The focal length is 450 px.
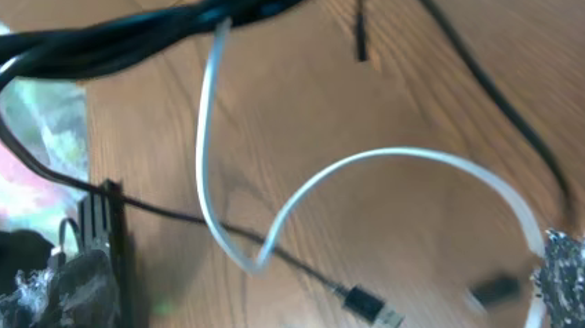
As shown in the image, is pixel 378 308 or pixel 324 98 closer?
pixel 378 308

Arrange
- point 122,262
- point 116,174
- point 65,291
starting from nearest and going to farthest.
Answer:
point 65,291 < point 122,262 < point 116,174

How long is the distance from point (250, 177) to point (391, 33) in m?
0.236

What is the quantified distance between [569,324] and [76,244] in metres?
0.606

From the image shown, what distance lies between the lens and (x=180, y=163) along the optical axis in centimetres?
61.8

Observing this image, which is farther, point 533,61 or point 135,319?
point 135,319

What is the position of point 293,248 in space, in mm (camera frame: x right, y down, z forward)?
(1, 82, 447)

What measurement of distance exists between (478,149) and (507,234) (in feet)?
0.266

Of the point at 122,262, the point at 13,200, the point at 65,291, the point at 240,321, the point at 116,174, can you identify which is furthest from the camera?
the point at 13,200

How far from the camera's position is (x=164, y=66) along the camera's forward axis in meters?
0.777

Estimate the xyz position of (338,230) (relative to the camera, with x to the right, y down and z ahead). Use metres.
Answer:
(0.044, 0.062, 0.428)

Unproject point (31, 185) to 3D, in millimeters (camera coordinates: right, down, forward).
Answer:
(-598, 47, 1058)

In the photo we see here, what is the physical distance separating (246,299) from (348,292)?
0.365 feet

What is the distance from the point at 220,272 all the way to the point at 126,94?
1.490 ft

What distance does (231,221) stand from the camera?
0.513 meters

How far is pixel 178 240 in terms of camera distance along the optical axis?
0.546m

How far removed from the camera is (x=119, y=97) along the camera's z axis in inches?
32.07

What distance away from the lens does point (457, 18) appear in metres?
0.468

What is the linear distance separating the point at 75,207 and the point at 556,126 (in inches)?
25.04

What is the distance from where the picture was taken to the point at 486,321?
1.058 feet

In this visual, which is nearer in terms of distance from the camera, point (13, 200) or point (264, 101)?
point (264, 101)

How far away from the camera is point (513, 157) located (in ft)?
1.195

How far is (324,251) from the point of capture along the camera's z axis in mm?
425
